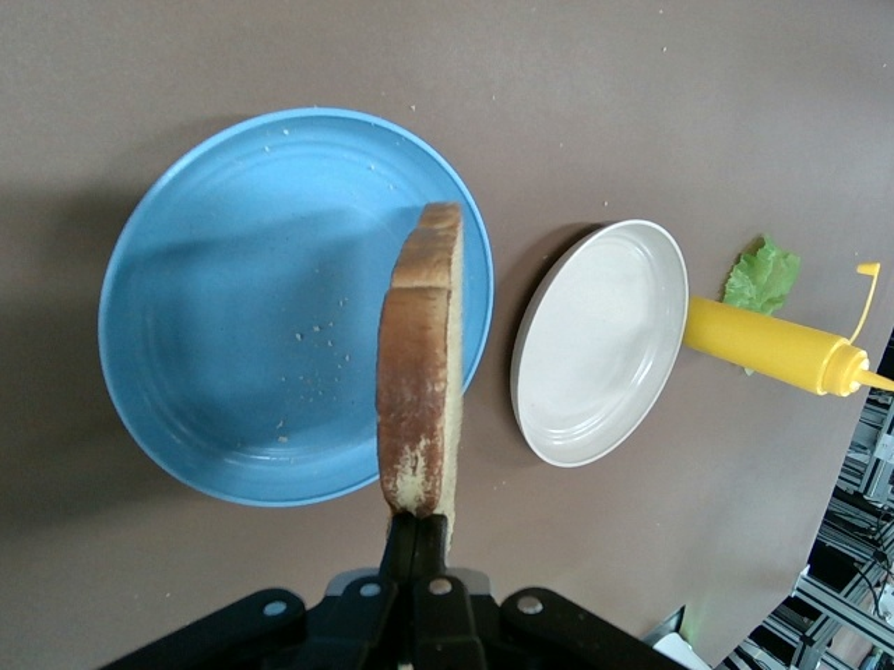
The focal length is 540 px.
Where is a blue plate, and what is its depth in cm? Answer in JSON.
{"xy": [253, 261], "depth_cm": 25.4}
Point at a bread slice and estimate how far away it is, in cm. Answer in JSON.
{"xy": [421, 331], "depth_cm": 13.9}
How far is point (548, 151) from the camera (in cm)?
35.1
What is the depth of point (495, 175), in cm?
33.1
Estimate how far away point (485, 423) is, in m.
0.399
